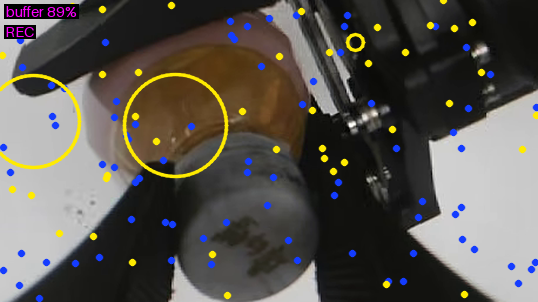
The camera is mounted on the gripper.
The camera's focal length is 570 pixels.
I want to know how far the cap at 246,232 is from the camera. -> 10.5 centimetres
